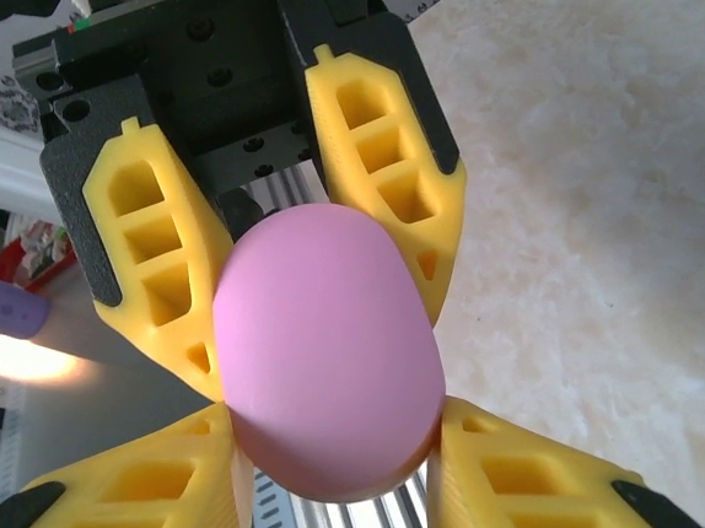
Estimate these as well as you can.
Please say distance from gripper finger tip until the pink disc at (332, 370).
a: 1.9cm b: 9.6cm c: 5.6cm d: 3.3cm

a

